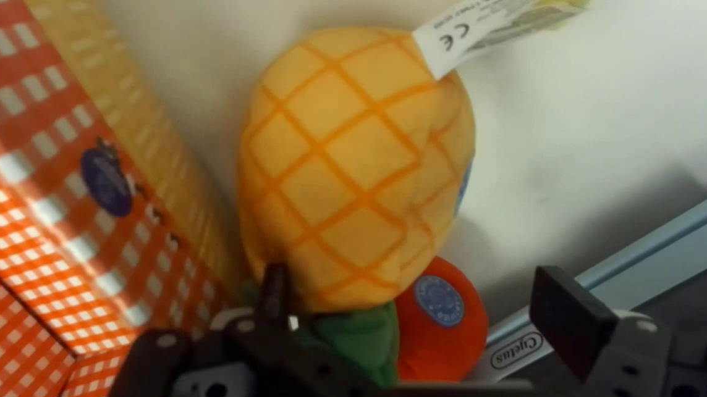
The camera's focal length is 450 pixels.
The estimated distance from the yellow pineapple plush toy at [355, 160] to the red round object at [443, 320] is 0.09m.
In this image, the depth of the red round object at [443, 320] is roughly 0.19m.
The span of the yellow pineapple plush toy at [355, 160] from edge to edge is 0.08m.
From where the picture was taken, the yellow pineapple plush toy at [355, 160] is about 0.14m away.
